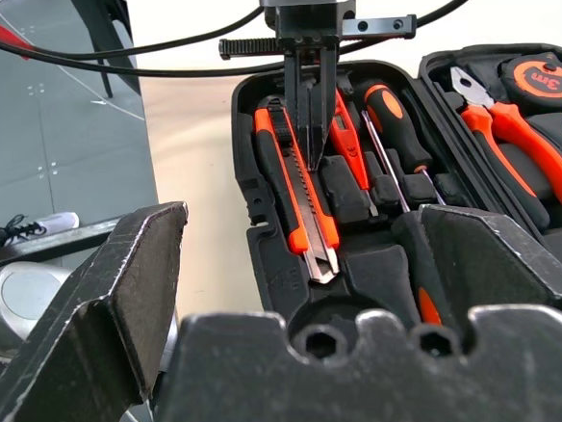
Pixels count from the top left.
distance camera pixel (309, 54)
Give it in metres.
About 0.217 m.
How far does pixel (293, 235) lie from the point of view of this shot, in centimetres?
About 21.5 cm.
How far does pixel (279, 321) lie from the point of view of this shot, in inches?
About 2.1 in.
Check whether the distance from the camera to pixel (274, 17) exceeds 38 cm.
No.
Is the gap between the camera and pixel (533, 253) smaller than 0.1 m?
Yes.
